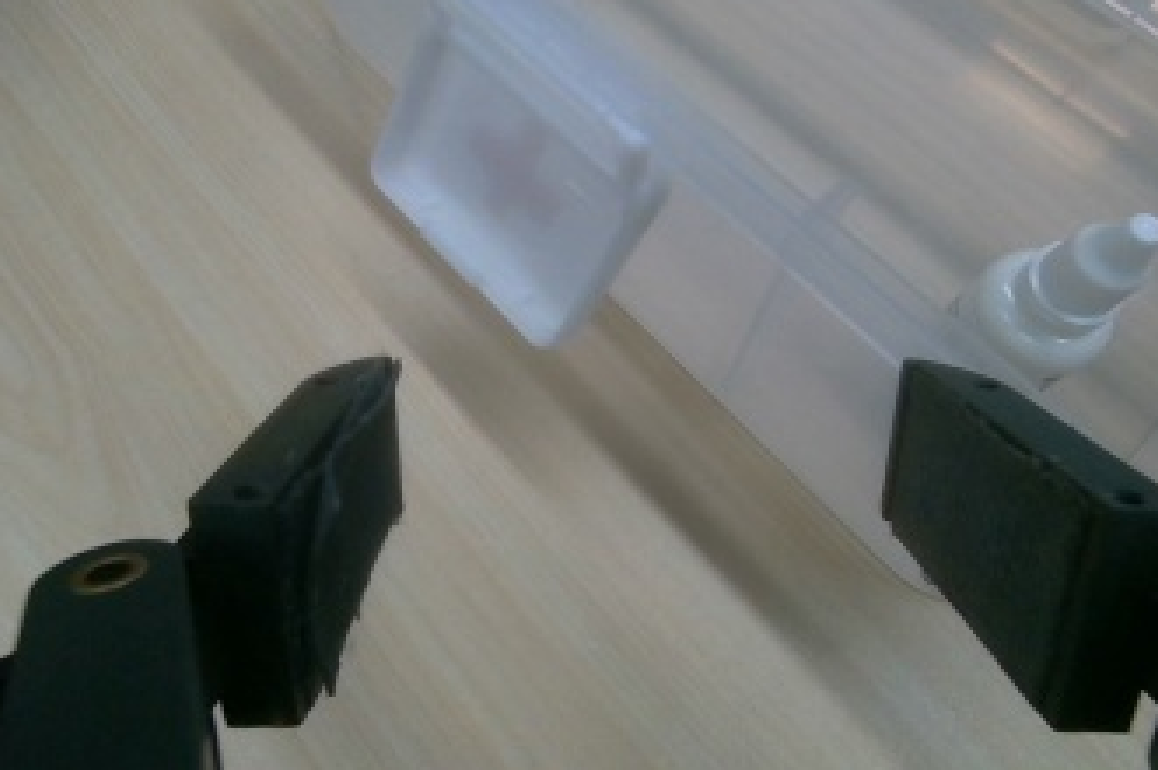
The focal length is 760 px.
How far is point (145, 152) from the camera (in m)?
0.25
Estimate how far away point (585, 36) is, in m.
0.15
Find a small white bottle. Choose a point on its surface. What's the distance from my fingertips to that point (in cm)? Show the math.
Where the fingertips would meet: at (632, 397), depth ≈ 11.2 cm
Small white bottle: at (1044, 299), depth ≈ 16.4 cm
Forward = object depth - fingertip depth = 16.4 - 11.2 = 5.2 cm
Right of the fingertips ≈ 9.3 cm
Down from the fingertips ≈ -1.8 cm
Straight-line distance = √(forward² + right² + down²) = √(5.2² + 9.3² + (-1.8)²) = 10.8 cm
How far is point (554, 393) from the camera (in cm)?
22.3
